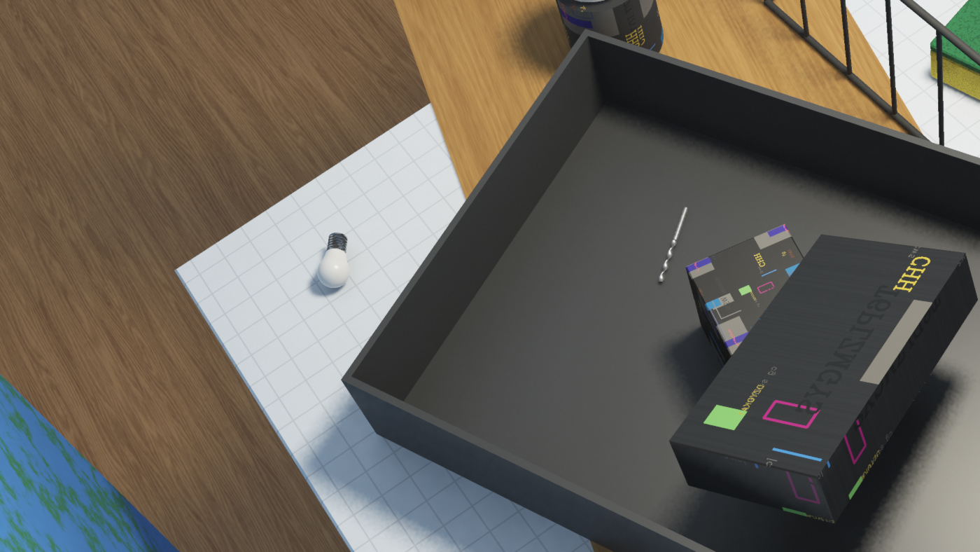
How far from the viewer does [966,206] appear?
1032mm

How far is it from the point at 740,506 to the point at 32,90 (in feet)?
5.24

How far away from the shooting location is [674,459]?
1.01 meters

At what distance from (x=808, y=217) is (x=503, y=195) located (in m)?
0.20

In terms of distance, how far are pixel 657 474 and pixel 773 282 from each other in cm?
13.9

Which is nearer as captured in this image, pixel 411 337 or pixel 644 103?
pixel 411 337

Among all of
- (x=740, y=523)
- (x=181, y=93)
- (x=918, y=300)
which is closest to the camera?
(x=918, y=300)

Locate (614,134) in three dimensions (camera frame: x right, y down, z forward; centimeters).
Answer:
(8.8, -10.0, 115.8)

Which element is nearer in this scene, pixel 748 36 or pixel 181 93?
pixel 748 36

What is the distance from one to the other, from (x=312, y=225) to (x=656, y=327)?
0.900ft

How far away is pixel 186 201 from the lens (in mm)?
2134

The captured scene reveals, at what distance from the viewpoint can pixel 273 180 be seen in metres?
2.12

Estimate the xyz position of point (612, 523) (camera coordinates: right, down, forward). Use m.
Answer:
(0.070, 0.143, 0.946)

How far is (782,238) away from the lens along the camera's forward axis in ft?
3.26

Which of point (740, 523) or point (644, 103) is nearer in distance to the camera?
point (740, 523)

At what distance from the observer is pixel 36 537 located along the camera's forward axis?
3.176 ft

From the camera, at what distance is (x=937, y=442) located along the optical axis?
97.7 cm

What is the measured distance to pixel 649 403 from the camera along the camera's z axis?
40.86 inches

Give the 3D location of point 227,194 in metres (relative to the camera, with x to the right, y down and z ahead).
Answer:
(-0.339, -0.106, 2.123)

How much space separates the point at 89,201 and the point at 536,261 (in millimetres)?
1202

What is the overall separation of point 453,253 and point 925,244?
0.995ft

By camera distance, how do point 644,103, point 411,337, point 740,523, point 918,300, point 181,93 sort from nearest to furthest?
point 918,300, point 740,523, point 411,337, point 644,103, point 181,93

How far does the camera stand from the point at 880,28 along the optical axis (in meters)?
1.16
